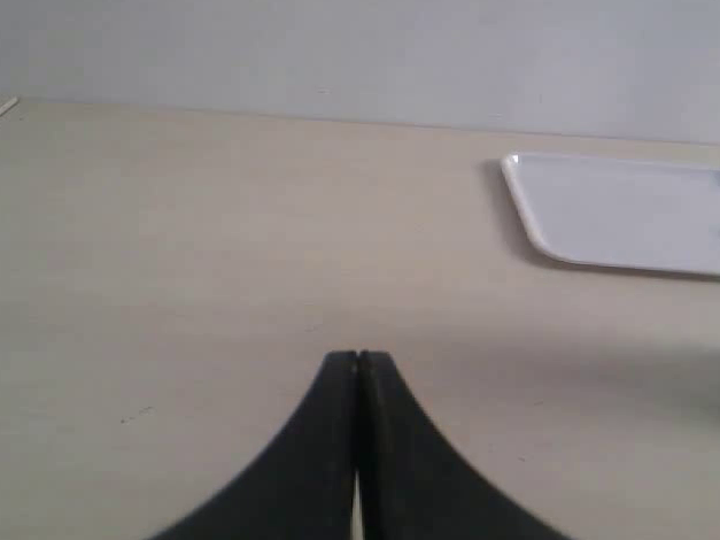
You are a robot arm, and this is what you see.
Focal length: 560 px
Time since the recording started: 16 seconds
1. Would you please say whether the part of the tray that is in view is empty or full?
The part of the tray in view is empty.
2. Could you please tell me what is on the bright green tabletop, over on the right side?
The tabletop is actually light beige; a pale tray is there.
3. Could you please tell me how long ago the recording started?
16 seconds ago.
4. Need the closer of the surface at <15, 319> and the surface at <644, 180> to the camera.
the surface at <15, 319>
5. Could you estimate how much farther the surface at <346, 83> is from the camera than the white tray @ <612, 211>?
~10.5cm
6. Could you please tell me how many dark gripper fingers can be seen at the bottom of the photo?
There are two dark gripper fingers at the bottom of the photo.
